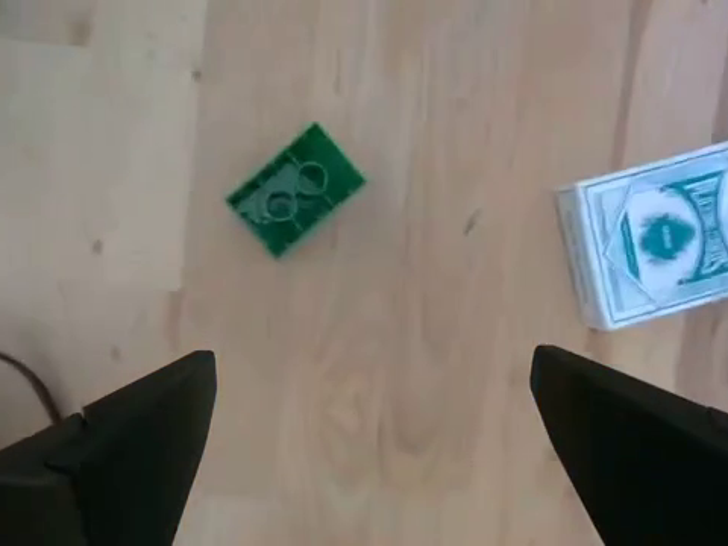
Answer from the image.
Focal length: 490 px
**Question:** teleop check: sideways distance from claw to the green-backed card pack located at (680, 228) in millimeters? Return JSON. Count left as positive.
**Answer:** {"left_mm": -140}

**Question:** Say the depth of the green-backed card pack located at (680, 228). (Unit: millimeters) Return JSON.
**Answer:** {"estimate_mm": 207}

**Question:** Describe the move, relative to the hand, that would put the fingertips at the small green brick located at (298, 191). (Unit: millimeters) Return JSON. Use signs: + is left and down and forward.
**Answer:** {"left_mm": 22, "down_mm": -21, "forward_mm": 97}

